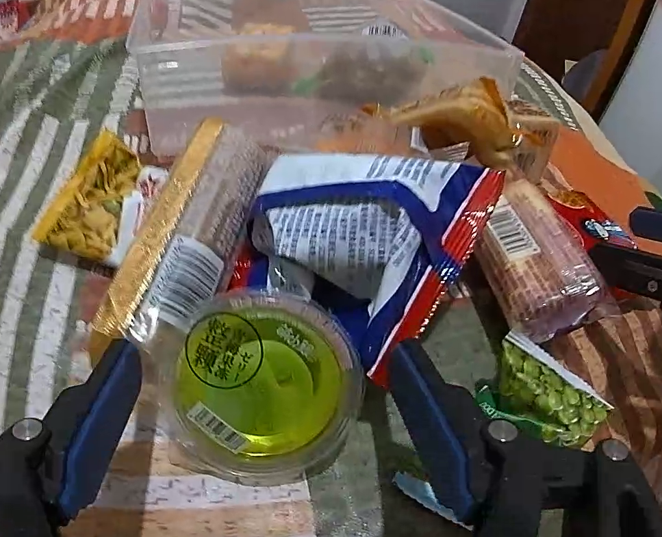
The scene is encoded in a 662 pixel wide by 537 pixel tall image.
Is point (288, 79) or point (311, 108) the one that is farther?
point (311, 108)

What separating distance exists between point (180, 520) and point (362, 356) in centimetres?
7.8

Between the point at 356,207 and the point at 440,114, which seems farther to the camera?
the point at 440,114

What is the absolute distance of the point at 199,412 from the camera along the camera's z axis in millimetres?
112

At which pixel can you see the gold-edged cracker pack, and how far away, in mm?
[183,232], 139 mm

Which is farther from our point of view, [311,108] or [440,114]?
[311,108]

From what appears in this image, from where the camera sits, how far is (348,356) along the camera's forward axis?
0.12 meters

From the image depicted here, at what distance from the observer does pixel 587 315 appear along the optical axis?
144 millimetres

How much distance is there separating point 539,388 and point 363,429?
61 mm

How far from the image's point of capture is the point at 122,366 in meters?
0.09

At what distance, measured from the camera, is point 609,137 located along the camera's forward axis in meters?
1.16

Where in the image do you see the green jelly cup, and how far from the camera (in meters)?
(265, 386), 0.113 meters

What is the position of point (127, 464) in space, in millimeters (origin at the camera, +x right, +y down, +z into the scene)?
(-65, 67, 117)

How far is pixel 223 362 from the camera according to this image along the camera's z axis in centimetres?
11.2

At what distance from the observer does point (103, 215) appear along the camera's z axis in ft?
0.53

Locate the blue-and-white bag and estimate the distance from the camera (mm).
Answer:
(374, 239), 125 mm

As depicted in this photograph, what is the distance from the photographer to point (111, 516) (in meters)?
0.10

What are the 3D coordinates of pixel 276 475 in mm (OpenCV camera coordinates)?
(-15, 65, 120)

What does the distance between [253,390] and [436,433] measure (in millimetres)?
52

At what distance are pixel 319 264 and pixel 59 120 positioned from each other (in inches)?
9.25

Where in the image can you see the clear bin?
[321, 67]
